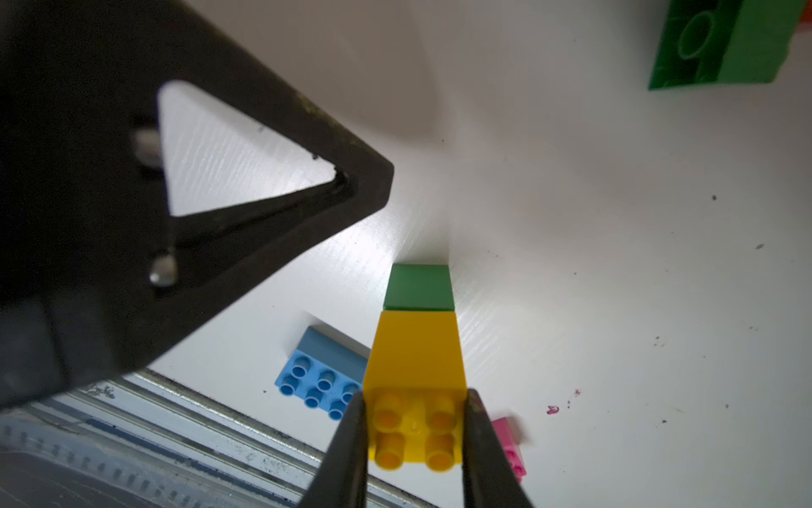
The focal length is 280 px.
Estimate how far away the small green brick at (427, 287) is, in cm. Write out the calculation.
Real span ≈ 3.1 cm
Endpoints: (387, 287), (451, 288)
Span in pixels = √((451 - 387)² + (288 - 287)²) = 64 px
Distance = focal length × real span / span in pixels = 280 × 3.1 / 64 = 13.6 cm
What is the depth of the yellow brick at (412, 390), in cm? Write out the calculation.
Real span ≈ 3.1 cm
Endpoints: (363, 390), (466, 391)
Span in pixels = √((466 - 363)² + (391 - 390)²) = 103 px
Distance = focal length × real span / span in pixels = 280 × 3.1 / 103 = 8.4 cm
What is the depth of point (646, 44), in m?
0.121
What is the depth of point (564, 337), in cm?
17.7
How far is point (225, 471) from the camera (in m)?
0.220
